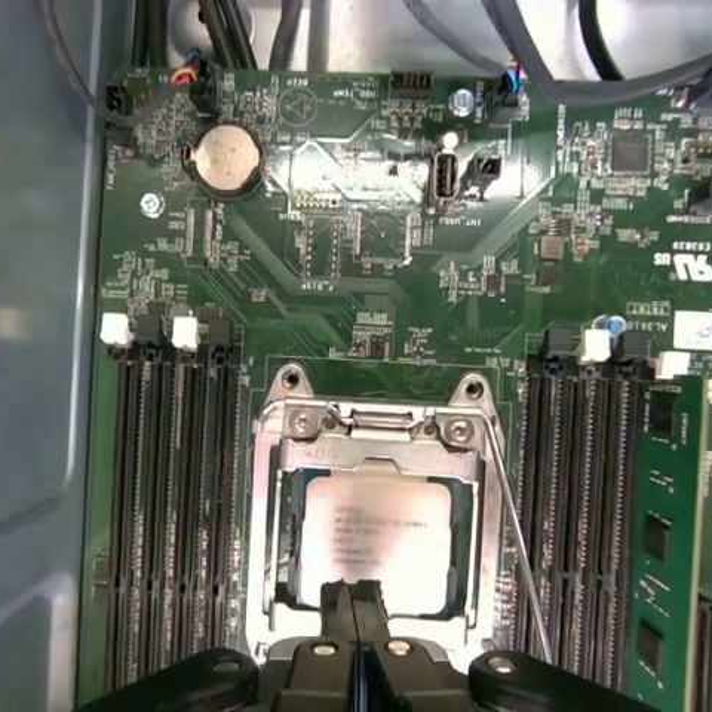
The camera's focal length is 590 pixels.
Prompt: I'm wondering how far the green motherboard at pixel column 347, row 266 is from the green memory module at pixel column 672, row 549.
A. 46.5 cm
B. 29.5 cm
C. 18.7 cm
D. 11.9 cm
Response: D

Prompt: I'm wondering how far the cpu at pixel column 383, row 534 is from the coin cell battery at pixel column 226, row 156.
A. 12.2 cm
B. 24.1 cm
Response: A

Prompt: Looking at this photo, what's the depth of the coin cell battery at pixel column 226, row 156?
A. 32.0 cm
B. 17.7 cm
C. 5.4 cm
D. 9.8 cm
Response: B

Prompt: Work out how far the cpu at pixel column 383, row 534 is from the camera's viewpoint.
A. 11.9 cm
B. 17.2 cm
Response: B

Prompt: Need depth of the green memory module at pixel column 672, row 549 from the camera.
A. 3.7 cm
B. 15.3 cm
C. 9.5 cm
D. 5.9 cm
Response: B

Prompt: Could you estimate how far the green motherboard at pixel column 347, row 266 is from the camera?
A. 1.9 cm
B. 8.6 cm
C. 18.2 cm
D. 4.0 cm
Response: C

